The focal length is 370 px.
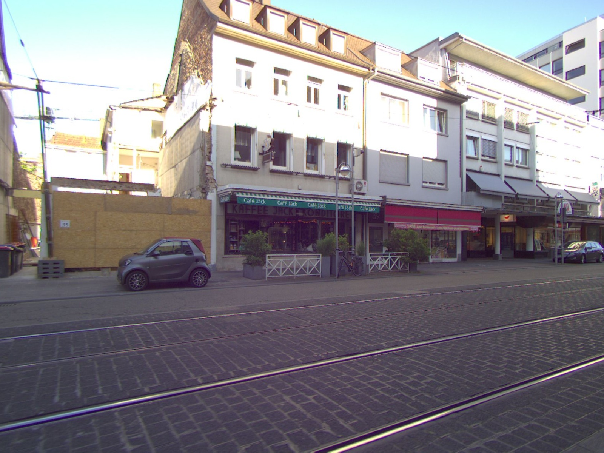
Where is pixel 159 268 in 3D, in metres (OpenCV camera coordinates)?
(-4.34, 1.24, 11.14)

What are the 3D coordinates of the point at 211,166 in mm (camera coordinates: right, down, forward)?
(-4017, -2550, 16286)

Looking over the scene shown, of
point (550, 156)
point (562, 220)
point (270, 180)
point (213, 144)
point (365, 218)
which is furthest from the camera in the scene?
point (550, 156)

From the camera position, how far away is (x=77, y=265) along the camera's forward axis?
13588 millimetres

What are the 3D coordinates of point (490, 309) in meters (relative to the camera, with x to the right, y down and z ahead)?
(3.64, 1.55, 7.33)

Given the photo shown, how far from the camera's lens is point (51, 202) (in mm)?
13066

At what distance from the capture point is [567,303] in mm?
8026

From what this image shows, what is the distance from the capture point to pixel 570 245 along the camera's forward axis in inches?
1042

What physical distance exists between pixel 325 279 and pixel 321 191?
206 inches

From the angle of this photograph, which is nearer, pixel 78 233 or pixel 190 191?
pixel 78 233

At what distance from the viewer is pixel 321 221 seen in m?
23.3

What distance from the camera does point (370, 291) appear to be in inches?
377

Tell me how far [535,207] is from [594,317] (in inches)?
1133

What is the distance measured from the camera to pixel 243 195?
15.3m

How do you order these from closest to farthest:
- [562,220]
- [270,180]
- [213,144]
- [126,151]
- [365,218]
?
[213,144] → [270,180] → [365,218] → [126,151] → [562,220]

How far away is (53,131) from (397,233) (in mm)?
28564

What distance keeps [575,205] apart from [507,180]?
12325mm

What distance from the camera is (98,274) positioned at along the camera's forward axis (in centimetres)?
1355

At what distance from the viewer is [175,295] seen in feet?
31.9

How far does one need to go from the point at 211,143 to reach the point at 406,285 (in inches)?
399

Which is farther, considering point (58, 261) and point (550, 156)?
point (550, 156)

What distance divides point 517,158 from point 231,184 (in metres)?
25.8

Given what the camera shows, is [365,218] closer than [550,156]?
Yes
